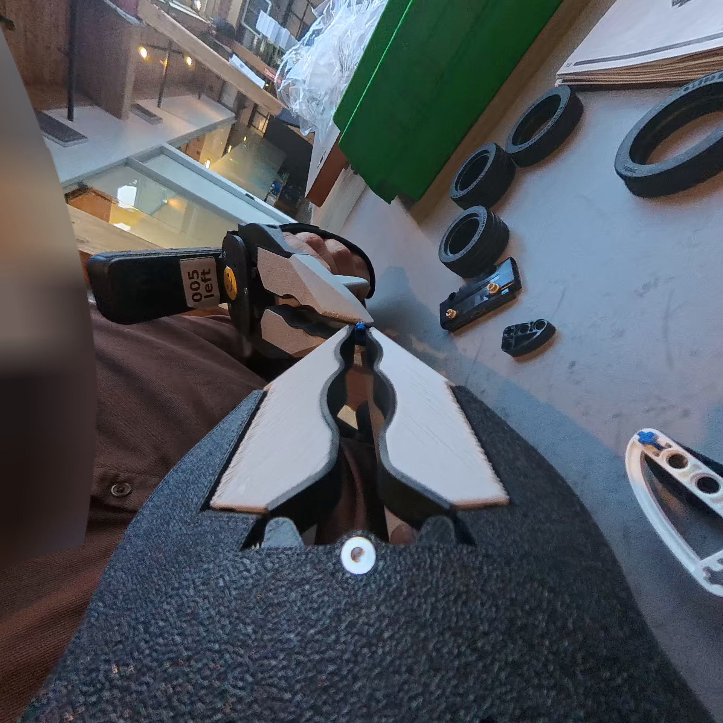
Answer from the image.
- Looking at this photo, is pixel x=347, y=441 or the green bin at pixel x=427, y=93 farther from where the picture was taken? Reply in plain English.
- Pixel x=347, y=441 is the more distant one.
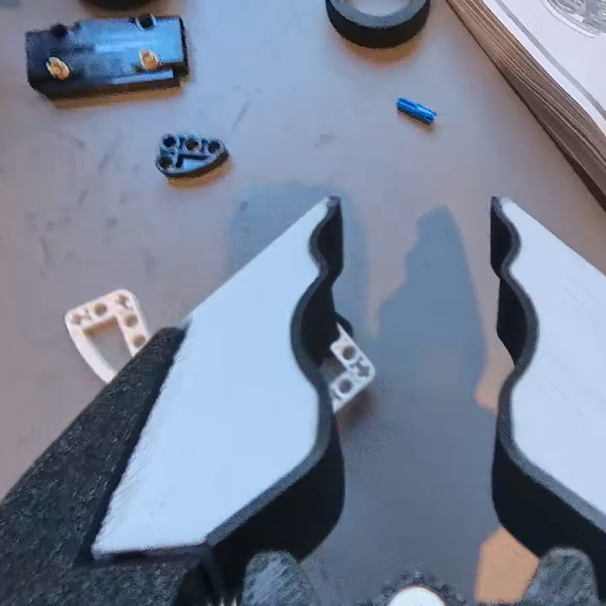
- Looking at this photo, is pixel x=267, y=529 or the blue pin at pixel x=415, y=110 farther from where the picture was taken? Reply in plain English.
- The blue pin at pixel x=415, y=110 is the more distant one.
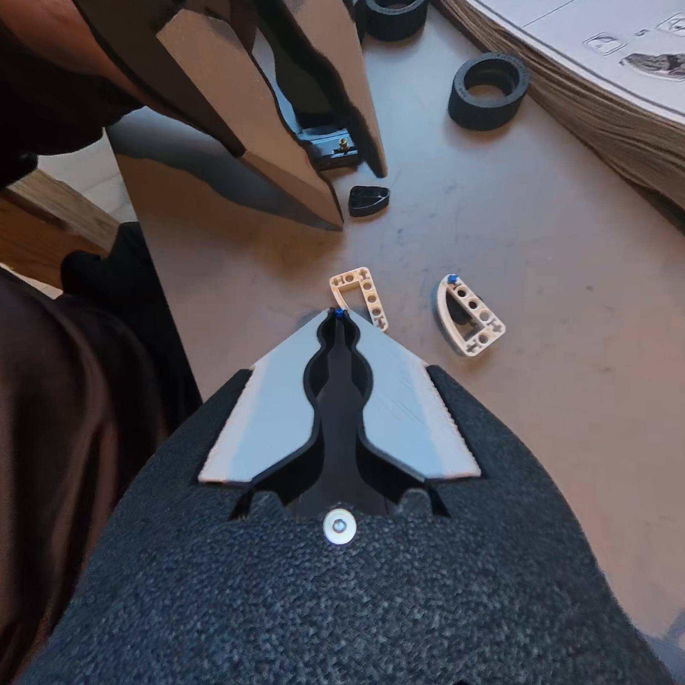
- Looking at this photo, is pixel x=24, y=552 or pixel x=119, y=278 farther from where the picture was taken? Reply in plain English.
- Pixel x=119, y=278 is the more distant one.
